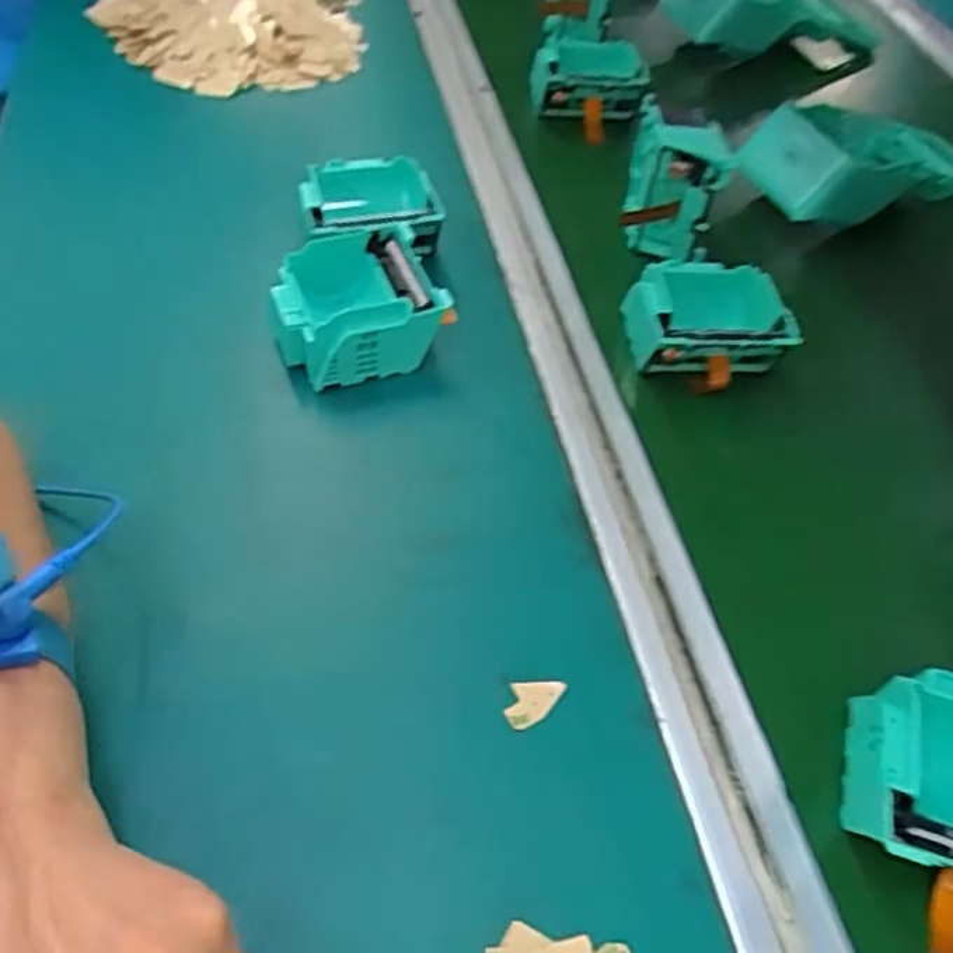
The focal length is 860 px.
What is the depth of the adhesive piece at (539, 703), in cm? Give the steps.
Edges: (510, 687), (567, 687)
Real span ≈ 2.2 cm
Apparent span = 567 - 510 = 57 px
Depth = focal length · real span / apparent span = 860 · 2.2 / 57 = 33.2 cm
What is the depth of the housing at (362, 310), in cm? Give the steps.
Edges: (275, 334), (453, 297)
Real span ≈ 9.5 cm
Apparent span = √((453 - 275)² + (334 - 297)²) = 182 px
Depth = focal length · real span / apparent span = 860 · 9.5 / 182 = 44.9 cm
